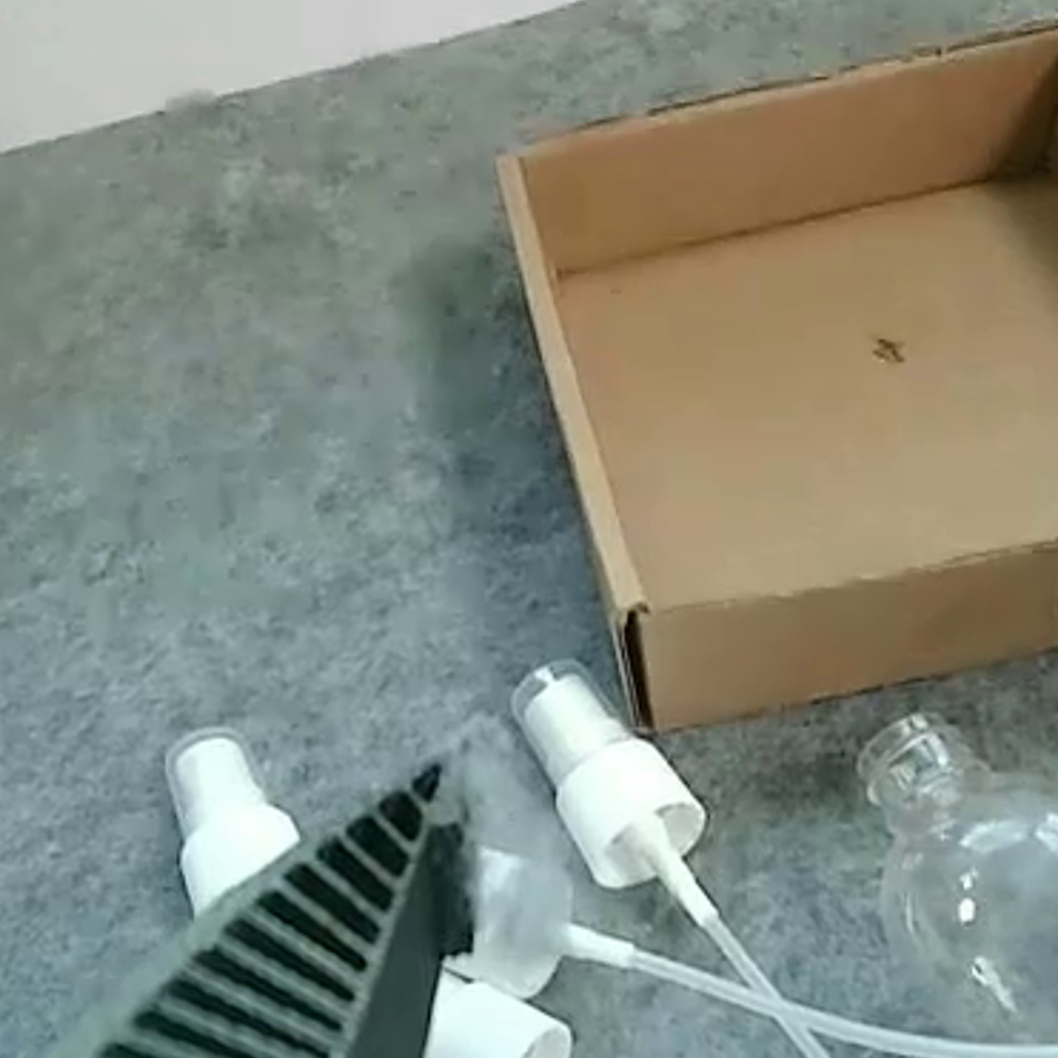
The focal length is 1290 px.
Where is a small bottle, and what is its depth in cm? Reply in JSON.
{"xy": [985, 874], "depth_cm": 22.7}
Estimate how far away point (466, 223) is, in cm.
36.7
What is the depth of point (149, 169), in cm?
40.9
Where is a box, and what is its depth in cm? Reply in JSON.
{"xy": [959, 611], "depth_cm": 23.3}
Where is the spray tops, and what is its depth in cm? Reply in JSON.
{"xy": [608, 794], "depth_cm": 22.6}
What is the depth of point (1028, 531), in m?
0.270
